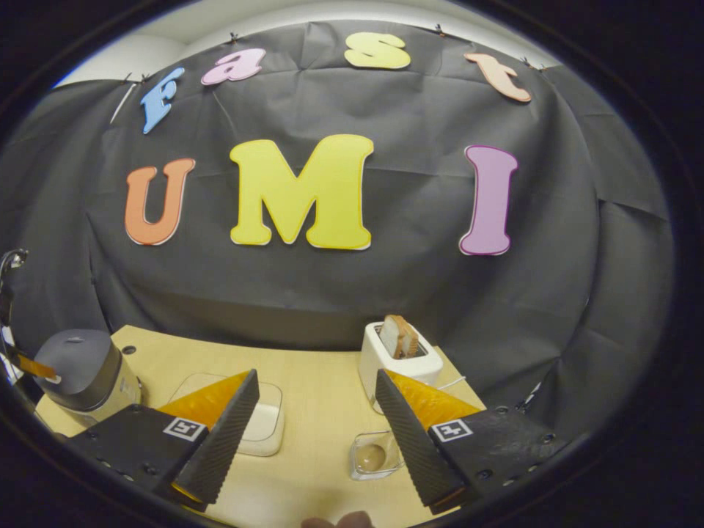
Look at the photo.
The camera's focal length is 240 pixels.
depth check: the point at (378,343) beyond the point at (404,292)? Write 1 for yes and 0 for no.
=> 0
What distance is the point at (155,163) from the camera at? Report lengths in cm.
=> 53.9
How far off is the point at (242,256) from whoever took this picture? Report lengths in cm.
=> 57.7
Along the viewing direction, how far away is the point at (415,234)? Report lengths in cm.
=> 54.5
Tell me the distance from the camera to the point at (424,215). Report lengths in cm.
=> 53.4
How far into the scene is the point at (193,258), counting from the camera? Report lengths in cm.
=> 58.0
